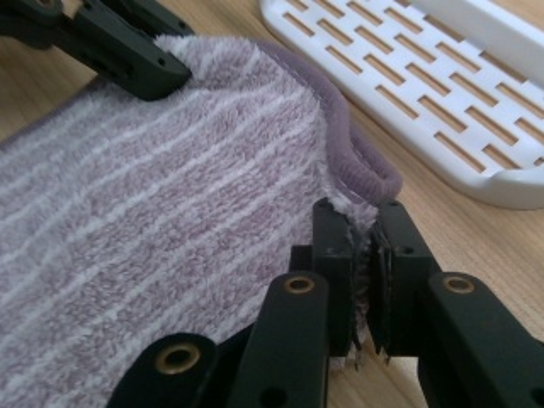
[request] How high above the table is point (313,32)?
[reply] Around 0.0 inches.
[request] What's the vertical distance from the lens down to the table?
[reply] Around 4.6 inches.
